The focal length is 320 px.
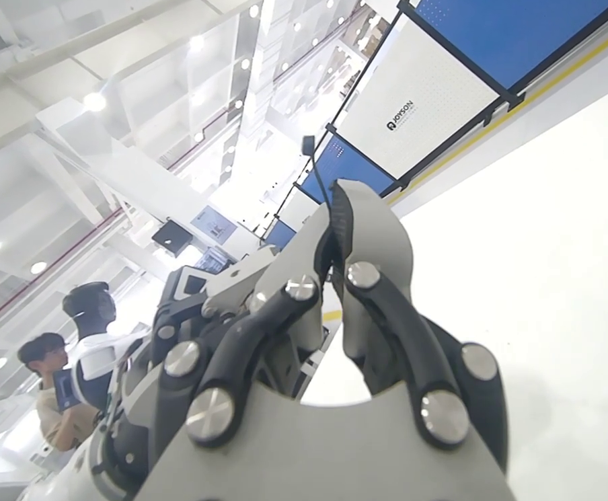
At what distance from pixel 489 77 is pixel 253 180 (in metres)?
8.133

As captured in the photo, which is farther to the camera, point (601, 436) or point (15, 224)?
point (15, 224)

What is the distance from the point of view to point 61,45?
6.016 meters

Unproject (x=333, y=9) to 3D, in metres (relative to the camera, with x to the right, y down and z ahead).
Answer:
(1.011, -7.758, 8.600)

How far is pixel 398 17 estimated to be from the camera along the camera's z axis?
192.3cm

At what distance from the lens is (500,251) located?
31.4cm

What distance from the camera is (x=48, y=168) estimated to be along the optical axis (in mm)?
7274

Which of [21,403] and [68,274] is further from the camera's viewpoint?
[68,274]

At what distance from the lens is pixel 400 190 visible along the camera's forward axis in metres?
3.173

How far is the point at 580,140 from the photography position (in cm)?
28.8

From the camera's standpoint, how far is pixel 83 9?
6.422m

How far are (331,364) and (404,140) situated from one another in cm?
269.7

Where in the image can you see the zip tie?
(314, 165)

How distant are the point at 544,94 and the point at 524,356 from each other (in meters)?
2.270

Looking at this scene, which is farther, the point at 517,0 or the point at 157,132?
the point at 157,132

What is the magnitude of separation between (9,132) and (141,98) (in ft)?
8.920

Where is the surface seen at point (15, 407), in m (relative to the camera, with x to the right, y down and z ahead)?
(-6.596, 3.526, 8.427)

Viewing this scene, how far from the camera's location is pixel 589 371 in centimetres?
18.1
